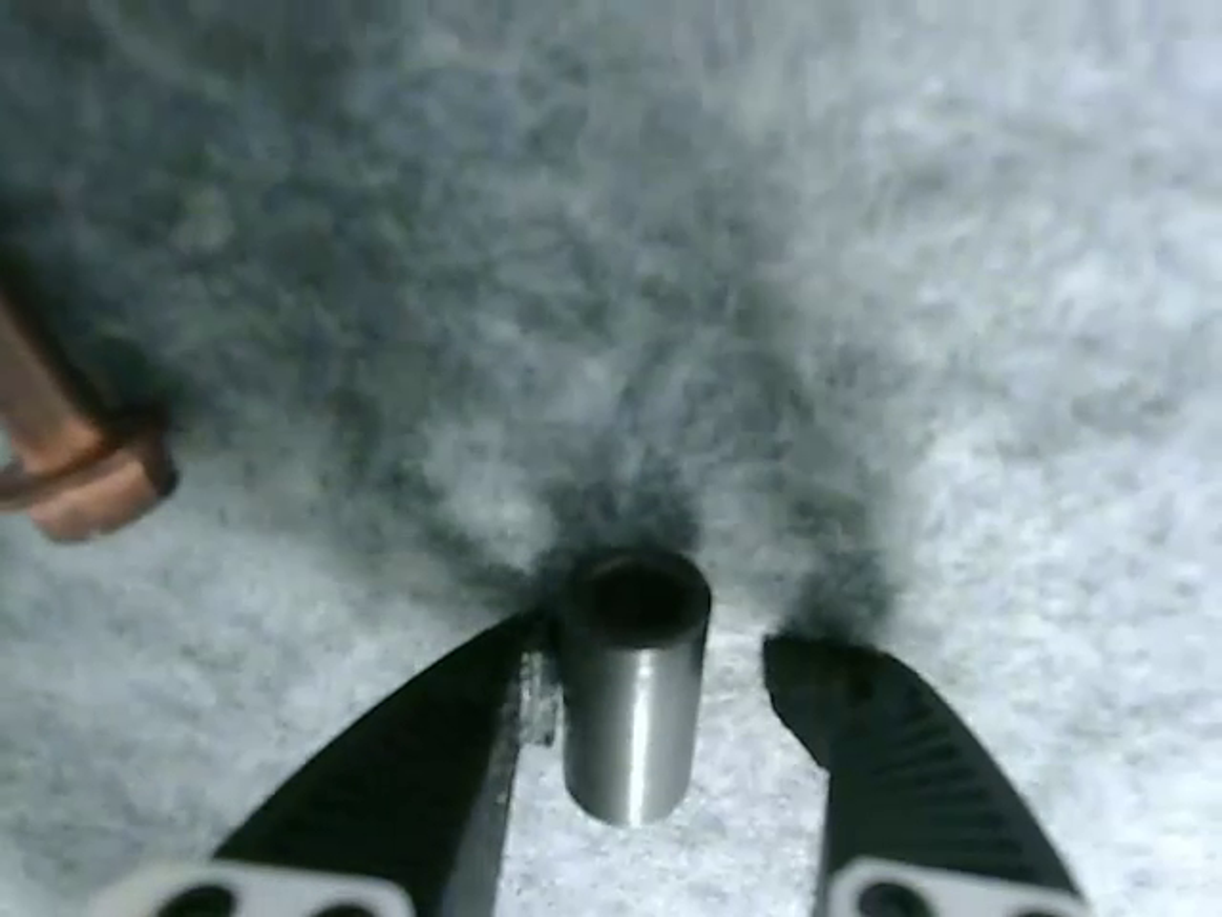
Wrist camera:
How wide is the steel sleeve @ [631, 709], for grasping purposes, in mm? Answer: 17 millimetres
